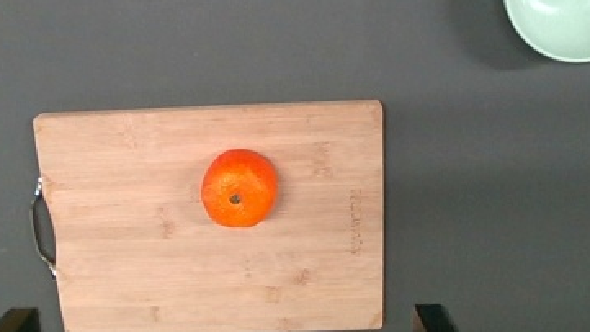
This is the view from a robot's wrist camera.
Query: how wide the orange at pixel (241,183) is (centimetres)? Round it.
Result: 7 cm.
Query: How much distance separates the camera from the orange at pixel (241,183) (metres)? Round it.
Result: 0.55 m.
